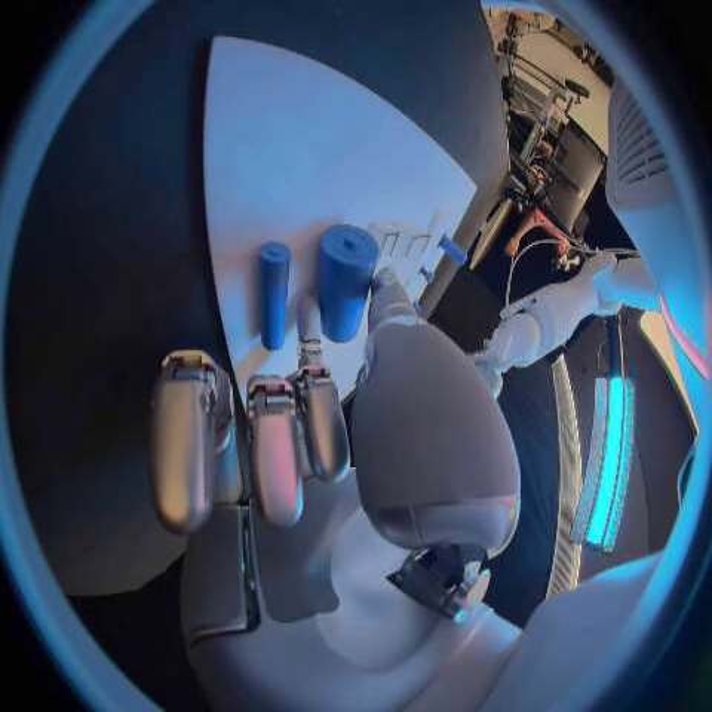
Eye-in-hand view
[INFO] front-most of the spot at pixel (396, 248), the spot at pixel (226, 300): the spot at pixel (226, 300)
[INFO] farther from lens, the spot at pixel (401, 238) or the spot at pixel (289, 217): the spot at pixel (401, 238)
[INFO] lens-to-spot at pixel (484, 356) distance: 13.4 inches
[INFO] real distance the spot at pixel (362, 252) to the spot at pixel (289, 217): 1.7 inches
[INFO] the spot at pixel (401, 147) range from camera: 4.0 inches
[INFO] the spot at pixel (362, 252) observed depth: 4.1 inches
